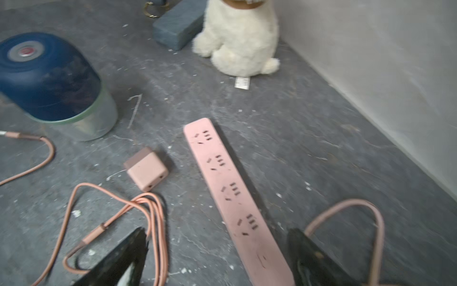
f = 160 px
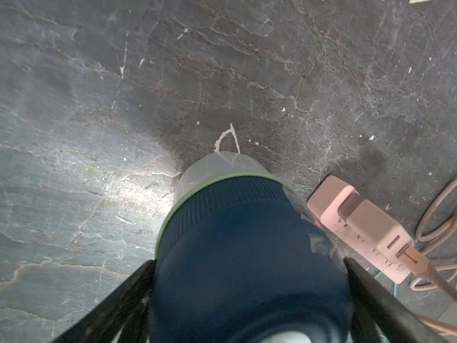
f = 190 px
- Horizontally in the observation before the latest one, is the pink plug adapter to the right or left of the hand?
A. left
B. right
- A.
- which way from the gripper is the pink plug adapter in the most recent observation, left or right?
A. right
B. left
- A.
